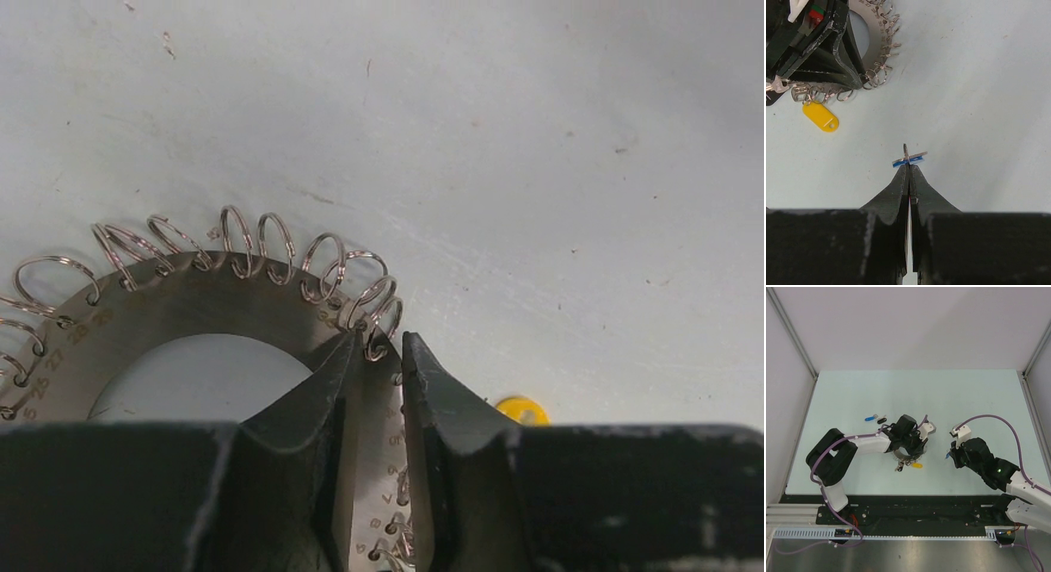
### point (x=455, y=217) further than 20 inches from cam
No

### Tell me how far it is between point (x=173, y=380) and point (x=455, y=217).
Approx. 4.3 inches

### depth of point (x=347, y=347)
Approx. 5.1 inches

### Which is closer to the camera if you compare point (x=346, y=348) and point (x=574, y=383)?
Point (x=346, y=348)

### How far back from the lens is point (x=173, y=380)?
Approx. 6.0 inches

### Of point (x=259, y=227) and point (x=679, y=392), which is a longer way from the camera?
Point (x=679, y=392)

